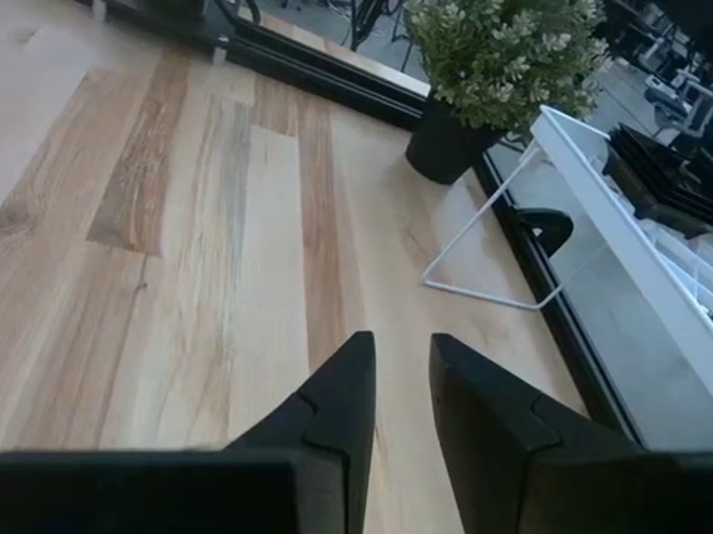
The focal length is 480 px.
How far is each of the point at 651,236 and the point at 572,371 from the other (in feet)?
0.575

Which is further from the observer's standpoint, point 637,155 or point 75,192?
point 75,192

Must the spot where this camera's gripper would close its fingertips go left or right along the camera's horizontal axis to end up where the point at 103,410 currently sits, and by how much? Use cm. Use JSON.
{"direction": "left", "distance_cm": 11.8}

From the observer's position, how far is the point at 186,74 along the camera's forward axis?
42.1cm

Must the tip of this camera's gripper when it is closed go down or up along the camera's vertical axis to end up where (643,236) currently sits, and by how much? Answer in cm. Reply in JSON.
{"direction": "up", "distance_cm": 3.2}

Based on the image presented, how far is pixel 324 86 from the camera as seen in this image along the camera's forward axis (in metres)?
0.510

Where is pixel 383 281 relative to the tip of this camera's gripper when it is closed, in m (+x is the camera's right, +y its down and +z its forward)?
(0.010, -0.009, 0.242)

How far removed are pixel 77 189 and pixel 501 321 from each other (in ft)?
1.016

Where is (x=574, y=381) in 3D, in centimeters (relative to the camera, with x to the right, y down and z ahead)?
(16.6, 8.8, 36.9)

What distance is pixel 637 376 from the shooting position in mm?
378

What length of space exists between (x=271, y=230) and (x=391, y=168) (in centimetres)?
18.9

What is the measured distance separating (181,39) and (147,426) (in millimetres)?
380

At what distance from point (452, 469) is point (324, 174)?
0.348 metres

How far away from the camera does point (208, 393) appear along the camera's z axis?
231mm

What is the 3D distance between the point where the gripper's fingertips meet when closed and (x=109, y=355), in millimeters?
170

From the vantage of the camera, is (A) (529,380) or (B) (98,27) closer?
(A) (529,380)

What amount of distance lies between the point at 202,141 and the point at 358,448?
342mm

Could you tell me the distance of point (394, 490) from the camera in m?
0.239

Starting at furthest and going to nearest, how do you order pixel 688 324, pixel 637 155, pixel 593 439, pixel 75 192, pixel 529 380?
pixel 529 380 → pixel 75 192 → pixel 637 155 → pixel 688 324 → pixel 593 439

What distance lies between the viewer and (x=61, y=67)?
1.145 ft

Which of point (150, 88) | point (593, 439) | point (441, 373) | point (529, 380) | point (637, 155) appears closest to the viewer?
point (593, 439)

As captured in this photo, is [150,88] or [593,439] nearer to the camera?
[593,439]

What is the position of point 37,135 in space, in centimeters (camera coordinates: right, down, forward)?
(-19.7, -8.1, 29.4)

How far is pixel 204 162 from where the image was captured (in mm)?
350

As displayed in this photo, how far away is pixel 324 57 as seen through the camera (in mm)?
533

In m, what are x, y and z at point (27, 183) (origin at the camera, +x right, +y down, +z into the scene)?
(-0.185, -0.047, 0.267)

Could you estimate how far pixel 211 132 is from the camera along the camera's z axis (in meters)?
0.380
